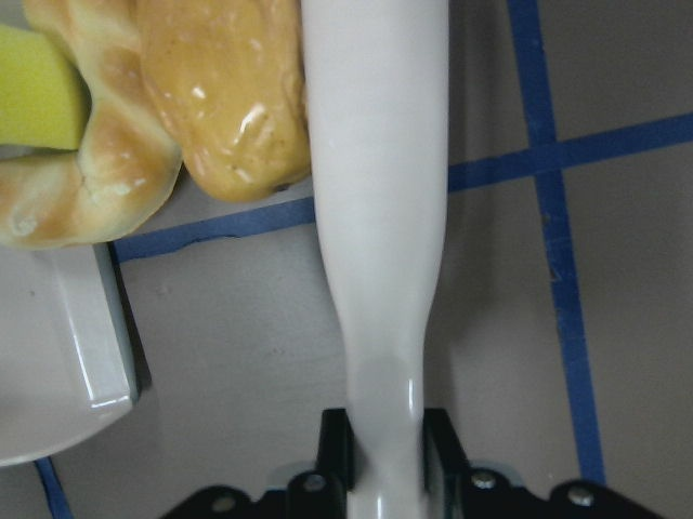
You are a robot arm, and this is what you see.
point (104,373) depth (from camera):
22.1 cm
camera distance point (16,333) minus point (160,177):
4.4 cm
point (160,177) / point (21,488) distance:
18.2 cm
depth of point (161,493):
23.1 cm
point (164,298) depth from viewpoint:
21.2 cm
